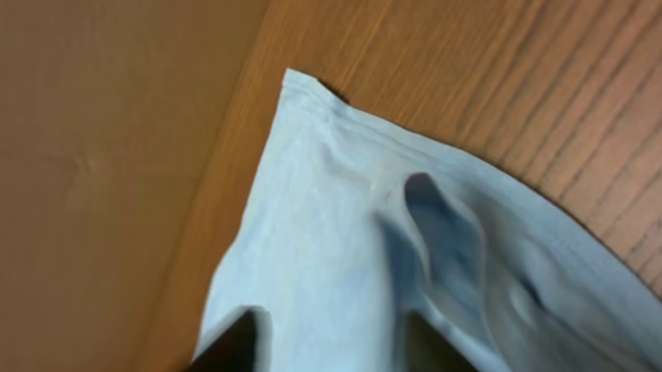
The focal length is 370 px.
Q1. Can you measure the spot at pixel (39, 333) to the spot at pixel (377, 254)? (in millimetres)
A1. Roughly 448 mm.

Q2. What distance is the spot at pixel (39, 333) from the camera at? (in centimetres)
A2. Roughly 42.8 cm.

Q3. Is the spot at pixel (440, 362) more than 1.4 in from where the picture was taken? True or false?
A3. True.

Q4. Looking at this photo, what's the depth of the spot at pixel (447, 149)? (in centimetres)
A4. Roughly 19.2 cm.

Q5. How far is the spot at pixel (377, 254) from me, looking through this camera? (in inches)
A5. Roughly 8.6 in.

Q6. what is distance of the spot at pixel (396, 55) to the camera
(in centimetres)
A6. Roughly 22.8 cm.

